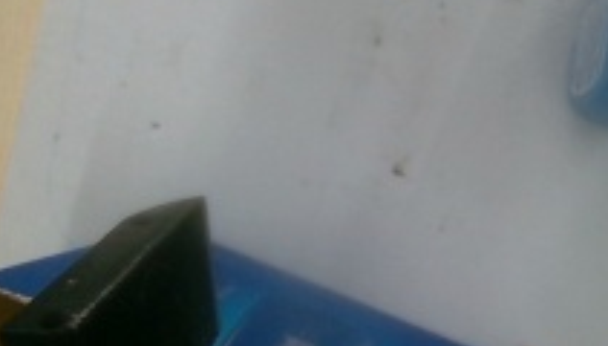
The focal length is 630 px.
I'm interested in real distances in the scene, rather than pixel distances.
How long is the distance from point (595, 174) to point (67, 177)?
330 mm

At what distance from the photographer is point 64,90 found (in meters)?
0.427

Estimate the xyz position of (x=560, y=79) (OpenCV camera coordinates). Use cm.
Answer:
(14.4, -5.3, 33.8)

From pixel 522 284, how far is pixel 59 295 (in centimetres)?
32.3

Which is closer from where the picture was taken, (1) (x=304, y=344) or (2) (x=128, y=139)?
(1) (x=304, y=344)

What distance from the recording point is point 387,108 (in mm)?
368

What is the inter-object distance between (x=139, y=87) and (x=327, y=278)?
0.545 feet

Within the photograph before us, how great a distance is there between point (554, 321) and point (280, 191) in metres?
0.183

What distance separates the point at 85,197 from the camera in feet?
1.410

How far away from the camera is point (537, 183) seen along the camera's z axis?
346 millimetres

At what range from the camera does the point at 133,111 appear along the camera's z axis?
1.359ft

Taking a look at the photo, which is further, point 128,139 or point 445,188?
point 128,139

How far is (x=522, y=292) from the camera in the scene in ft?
1.158

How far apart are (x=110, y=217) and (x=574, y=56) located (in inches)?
11.90

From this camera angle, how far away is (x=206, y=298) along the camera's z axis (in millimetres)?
100

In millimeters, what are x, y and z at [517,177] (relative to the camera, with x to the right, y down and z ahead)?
(123, 2, 349)

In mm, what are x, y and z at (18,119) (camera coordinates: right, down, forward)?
(-182, -34, 438)

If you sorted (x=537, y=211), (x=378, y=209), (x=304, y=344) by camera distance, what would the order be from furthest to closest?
1. (x=378, y=209)
2. (x=537, y=211)
3. (x=304, y=344)

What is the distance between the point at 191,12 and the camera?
398 mm

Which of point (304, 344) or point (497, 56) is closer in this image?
point (304, 344)

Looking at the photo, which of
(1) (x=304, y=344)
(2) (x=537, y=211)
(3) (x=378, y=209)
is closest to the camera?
(1) (x=304, y=344)

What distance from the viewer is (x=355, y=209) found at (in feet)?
1.241

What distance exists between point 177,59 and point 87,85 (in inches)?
2.47
